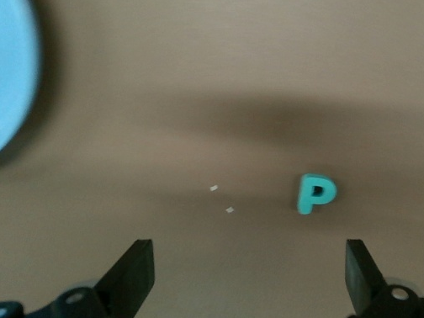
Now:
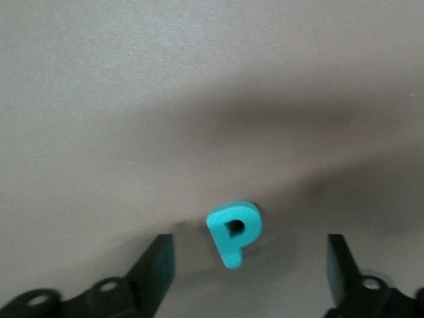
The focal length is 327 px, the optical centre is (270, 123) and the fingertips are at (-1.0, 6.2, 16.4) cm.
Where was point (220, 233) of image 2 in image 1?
[306, 190]
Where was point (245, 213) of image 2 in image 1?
[327, 184]
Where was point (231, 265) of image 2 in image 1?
[302, 212]
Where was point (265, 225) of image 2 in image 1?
[335, 197]
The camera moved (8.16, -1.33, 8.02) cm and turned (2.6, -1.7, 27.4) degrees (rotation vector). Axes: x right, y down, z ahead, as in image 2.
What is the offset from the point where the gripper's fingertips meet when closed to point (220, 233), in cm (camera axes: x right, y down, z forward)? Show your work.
Same point in image 1: (306, 190)
Lens distortion: small
Without the rotation = (306, 190) rotated by (-2.6, 1.7, -27.4) degrees = (347, 179)
Parallax in x = 347 - 220 = 127 px
Pixels from centre = 347 - 270 = 77 px
Depth = (focal length * move right - pixels from centre * move ahead) / parallax = (327 * 8.16 - 77 * 8.02) / 127 = (2668.32 - 617.54) / 127 = 2050.78 / 127 = 16.1 cm
Right of the camera = (x - centre x) * depth / focal length = (220 - 270) * 16.1 / 327 = -2.5 cm
Down from the camera = (y - centre y) * depth / focal length = (233 - 123) * 16.1 / 327 = 5.4 cm
From the fingertips = (right, down, depth) - fingertips = (-2.5, 5.4, 16.1) - (-1.0, 6.2, 16.4) = (-1.5, -0.8, -0.3) cm
If I closed now, would that point be between the fingertips? yes
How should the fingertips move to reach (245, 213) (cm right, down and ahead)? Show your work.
Same point in image 1: (327, 184)
Lens distortion: small
Without the rotation = (327, 184) rotated by (-2.6, 1.7, -27.4) degrees = (363, 163)
Parallax in x = 363 - 245 = 118 px
Pixels from centre = 363 - 270 = 93 px
Depth = (focal length * move right - pixels from centre * move ahead) / parallax = (327 * 8.16 - 93 * 8.02) / 118 = (2668.32 - 745.86) / 118 = 1922.46 / 118 = 16.3 cm
Right of the camera = (x - centre x) * depth / focal length = (245 - 270) * 16.3 / 327 = -1.2 cm
Down from the camera = (y - centre y) * depth / focal length = (213 - 123) * 16.3 / 327 = 4.5 cm
From the fingertips = (right, down, depth) - fingertips = (-1.2, 4.5, 16.3) - (-1.0, 6.2, 16.4) = (-0.2, -1.7, -0.1) cm
If I closed now, would that point be between the fingertips? maybe
